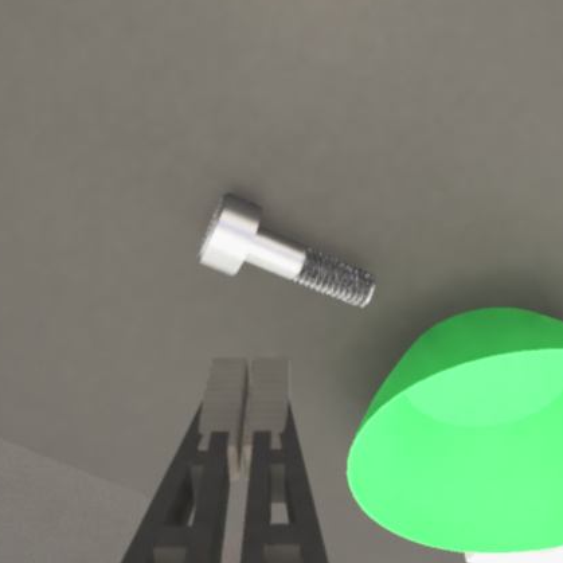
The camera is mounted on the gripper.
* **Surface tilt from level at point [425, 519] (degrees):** 66
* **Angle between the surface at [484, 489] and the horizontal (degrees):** 61
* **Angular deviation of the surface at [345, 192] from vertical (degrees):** 90
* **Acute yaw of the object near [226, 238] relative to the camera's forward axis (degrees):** 70
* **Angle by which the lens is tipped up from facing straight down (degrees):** 39
